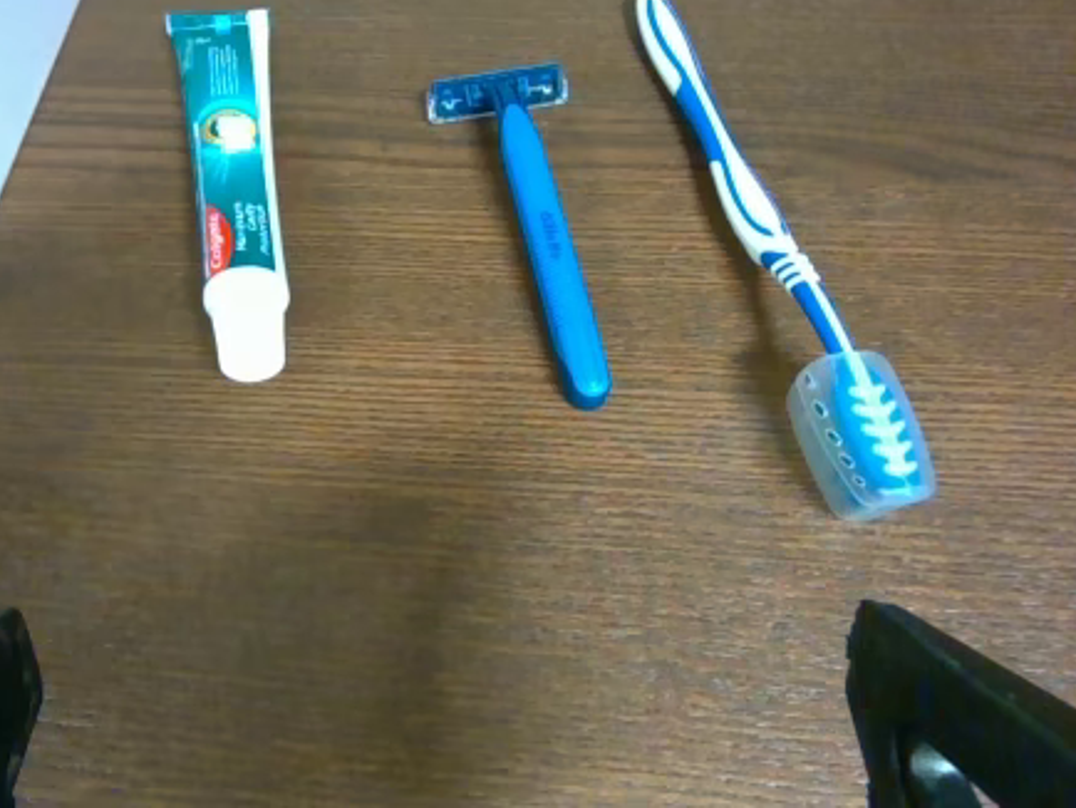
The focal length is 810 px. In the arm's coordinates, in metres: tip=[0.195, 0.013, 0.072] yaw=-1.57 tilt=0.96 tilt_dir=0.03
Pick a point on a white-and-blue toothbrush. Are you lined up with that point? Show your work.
White-and-blue toothbrush: pixel (856, 425)
Spot straight below the gripper: (438, 731)
Gap right in the image ≈ 0.092 m
Gap up in the image ≈ 0.058 m
Image right, in the arm's axes = (cos(yaw), sin(yaw)) = (cos(-1.57), sin(-1.57)) = (0.001, -1.000)
Image up, in the arm's axes = (-sin(yaw), cos(yaw)) = (1.000, 0.001)
Move = gap right · image right + gap up · image up = 0.092 · (0.001, -1.000) + 0.058 · (1.000, 0.001) = (0.058, -0.092) m
Target = tip + move = (0.195, 0.013) + (0.058, -0.092) = (0.253, -0.079) m
Distance to move = √(0.058² + (-0.092)²) = 0.109 m
Lined up (within 0.02 m)? 0.109 ≥ 0.02, so no
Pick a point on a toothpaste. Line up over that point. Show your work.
Toothpaste: pixel (221, 38)
Spot straight below the gripper: (438, 731)
Gap right in the image ≈ -0.070 m
Gap up in the image ≈ 0.205 m
Image right, in the arm's axes = (cos(yaw), sin(yaw)) = (cos(-1.57), sin(-1.57)) = (0.001, -1.000)
Image up, in the arm's axes = (-sin(yaw), cos(yaw)) = (1.000, 0.001)
Move = gap right · image right + gap up · image up = -0.070 · (0.001, -1.000) + 0.205 · (1.000, 0.001) = (0.205, 0.070) m
Target = tip + move = (0.195, 0.013) + (0.205, 0.070) = (0.400, 0.083) m
Distance to move = √(0.205² + 0.070²) = 0.217 m
Lined up already (within 0.02 m)? 0.217 ≥ 0.02, so no
